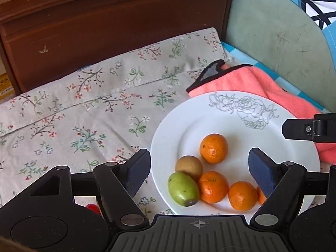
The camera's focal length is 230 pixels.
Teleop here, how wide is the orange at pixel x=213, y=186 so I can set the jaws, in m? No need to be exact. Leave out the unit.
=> 0.03
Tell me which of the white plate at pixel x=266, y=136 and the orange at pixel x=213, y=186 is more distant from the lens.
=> white plate
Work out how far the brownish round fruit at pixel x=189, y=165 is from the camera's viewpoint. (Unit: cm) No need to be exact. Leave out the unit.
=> 23
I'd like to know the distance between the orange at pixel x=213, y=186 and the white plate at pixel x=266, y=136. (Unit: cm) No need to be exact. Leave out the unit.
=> 11
